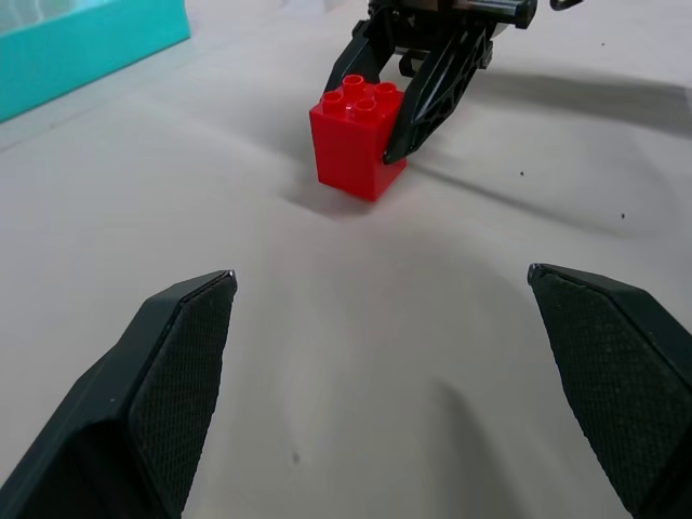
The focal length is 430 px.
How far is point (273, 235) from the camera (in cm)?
17.5
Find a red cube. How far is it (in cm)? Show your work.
Pixel: (357, 134)
Endpoints: (354, 73), (360, 198)
Span in pixels = sqrt((360 - 354)**2 + (198 - 73)**2) = 125 px
Physical span ~ 5.3 cm
Distance from the camera = focal length * physical span / span in pixels = 430 * 5.3 / 125 = 18.2 cm
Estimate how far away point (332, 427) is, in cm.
11.4
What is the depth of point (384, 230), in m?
0.174
